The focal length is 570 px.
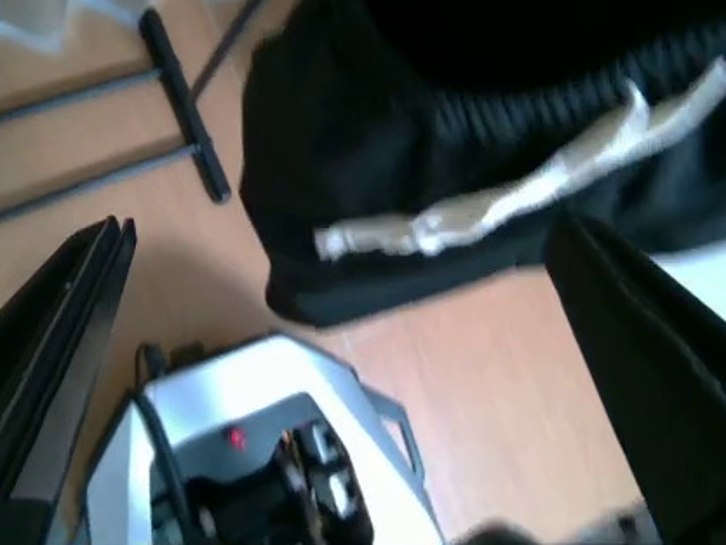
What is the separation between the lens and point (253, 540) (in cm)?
88.9

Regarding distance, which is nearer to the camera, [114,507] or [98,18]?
[114,507]

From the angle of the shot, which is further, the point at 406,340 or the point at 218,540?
the point at 406,340

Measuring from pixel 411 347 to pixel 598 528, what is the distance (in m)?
0.696

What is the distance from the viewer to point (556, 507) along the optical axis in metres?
1.464

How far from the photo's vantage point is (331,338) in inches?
48.54

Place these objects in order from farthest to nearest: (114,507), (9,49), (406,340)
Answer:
1. (406,340)
2. (9,49)
3. (114,507)

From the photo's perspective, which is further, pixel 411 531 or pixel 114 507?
pixel 411 531

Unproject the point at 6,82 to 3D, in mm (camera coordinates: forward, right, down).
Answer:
(963, -654, -349)

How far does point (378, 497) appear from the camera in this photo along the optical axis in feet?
3.205

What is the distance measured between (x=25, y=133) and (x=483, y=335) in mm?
1091

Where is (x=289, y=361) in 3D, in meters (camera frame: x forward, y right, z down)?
(0.925, -0.121, 0.145)

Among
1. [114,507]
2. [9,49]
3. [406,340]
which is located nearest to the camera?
[114,507]

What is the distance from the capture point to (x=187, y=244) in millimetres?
1086

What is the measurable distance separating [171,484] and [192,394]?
0.436 ft

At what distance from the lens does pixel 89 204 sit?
39.75 inches

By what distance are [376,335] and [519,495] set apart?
0.537m

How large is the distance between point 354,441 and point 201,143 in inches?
24.77

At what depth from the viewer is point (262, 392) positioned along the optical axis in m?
0.900

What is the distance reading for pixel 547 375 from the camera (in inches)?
59.02

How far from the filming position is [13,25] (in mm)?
933

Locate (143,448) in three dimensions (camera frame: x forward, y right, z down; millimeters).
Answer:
(790, -315, 253)

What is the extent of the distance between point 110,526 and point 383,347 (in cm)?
68.7
